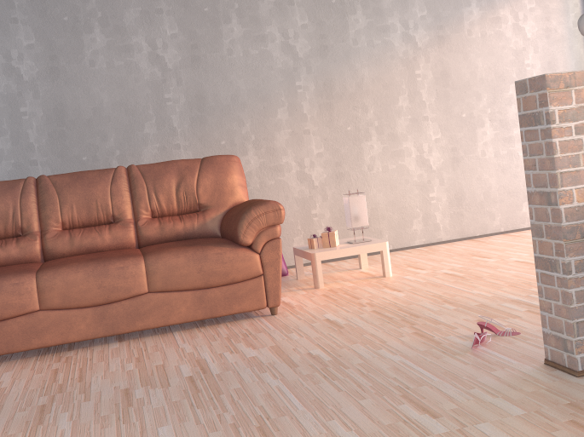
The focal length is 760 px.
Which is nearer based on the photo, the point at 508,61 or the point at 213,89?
the point at 213,89

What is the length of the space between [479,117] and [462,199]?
2.41 ft

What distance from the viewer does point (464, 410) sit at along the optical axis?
8.05ft

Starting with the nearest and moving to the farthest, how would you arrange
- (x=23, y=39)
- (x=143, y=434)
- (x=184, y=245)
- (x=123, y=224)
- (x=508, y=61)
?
(x=143, y=434) < (x=184, y=245) < (x=123, y=224) < (x=23, y=39) < (x=508, y=61)

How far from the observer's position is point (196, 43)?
587cm

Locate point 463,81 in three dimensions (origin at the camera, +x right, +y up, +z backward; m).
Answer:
(1.48, 1.18, -6.43)

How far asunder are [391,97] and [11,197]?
3.14 metres

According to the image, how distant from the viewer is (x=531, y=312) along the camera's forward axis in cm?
363

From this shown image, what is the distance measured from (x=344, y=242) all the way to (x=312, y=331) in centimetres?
165

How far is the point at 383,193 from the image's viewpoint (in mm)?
6299

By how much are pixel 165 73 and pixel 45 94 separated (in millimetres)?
895

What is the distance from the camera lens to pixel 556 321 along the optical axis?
271 centimetres

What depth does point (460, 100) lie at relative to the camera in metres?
6.43

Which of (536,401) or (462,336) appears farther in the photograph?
(462,336)

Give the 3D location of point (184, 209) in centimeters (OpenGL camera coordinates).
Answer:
(-69, 6, -489)

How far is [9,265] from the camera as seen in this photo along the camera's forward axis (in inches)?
179

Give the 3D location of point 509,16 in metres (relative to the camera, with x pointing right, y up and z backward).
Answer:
(1.91, 1.77, -6.51)

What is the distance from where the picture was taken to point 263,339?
379 centimetres

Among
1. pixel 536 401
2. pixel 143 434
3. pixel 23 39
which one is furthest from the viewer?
pixel 23 39

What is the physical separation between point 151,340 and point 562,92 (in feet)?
8.31

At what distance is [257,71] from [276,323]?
256 centimetres

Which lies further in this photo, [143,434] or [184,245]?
[184,245]

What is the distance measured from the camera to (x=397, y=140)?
6.31 meters
